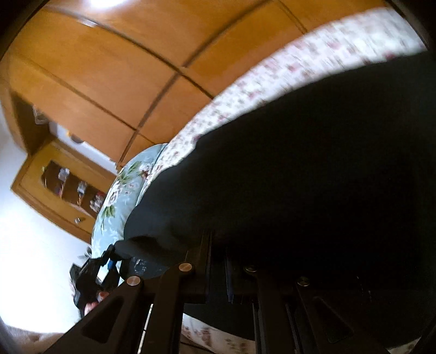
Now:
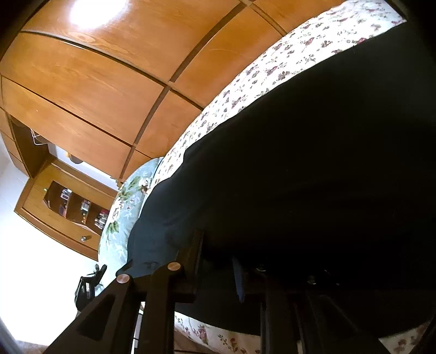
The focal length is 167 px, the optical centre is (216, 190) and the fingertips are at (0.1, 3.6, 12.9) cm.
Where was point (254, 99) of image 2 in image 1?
[275, 93]
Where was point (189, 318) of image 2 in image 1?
[192, 318]
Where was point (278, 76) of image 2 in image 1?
[301, 74]
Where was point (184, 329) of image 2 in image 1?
[183, 328]
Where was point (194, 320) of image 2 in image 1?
[198, 321]
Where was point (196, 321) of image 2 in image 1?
[200, 322]
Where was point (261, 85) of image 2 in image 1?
[282, 80]
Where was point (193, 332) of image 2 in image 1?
[195, 332]
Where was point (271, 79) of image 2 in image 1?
[293, 75]
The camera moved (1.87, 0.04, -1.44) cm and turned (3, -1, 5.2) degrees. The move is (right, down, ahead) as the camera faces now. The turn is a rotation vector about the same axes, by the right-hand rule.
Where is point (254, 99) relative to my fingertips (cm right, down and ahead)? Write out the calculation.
In image 1: (275, 93)
Lens distortion: too large to triangulate
Depth by eye ≈ 24.2 cm
Right of the camera ≈ 6.4 cm
Down from the camera ≈ -15.1 cm
Offset = (right, down, depth) − fingertips = (6.4, -15.1, 24.2) − (0.1, 3.6, 12.9) = (6.3, -18.7, 11.3) cm
If I closed now, would that point be between the fingertips? no
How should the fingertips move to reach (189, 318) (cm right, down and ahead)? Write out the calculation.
In image 1: (192, 318)
Lens distortion: too large to triangulate
Depth by eye ≈ 14.3 cm
Right of the camera ≈ -2.9 cm
Down from the camera ≈ 14.2 cm
Offset = (right, down, depth) − fingertips = (-2.9, 14.2, 14.3) − (0.1, 3.6, 12.9) = (-3.0, 10.6, 1.4) cm
If I closed now, would that point be between the fingertips? no
